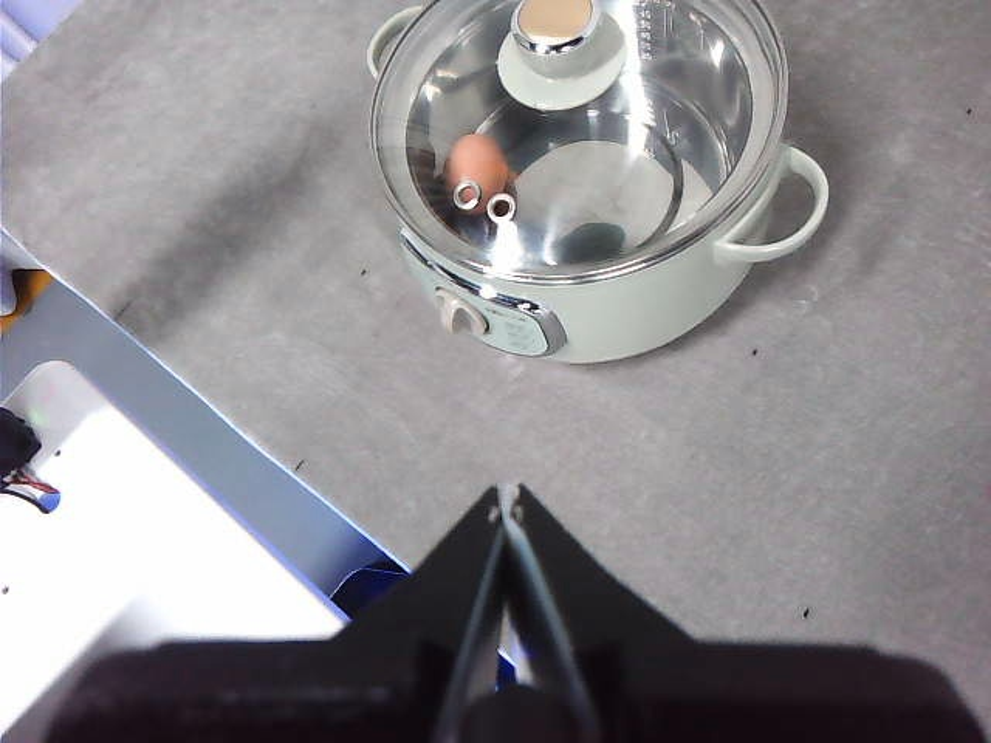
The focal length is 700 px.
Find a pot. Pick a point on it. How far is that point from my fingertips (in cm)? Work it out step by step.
Where the fingertips would meet: at (507, 503), depth ≈ 13.4 cm
Pot: at (621, 311), depth ≈ 39.8 cm
Forward = object depth - fingertip depth = 39.8 - 13.4 = 26.4 cm
Right of the fingertips ≈ 6.5 cm
Down from the fingertips ≈ -5.9 cm
Distance = sqrt(forward^2 + right^2 + down^2) = sqrt(26.4^2 + 6.5^2 + (-5.9)^2) = 27.8 cm
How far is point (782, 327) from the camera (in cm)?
47.5
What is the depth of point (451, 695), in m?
0.076
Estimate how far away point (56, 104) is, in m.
0.689
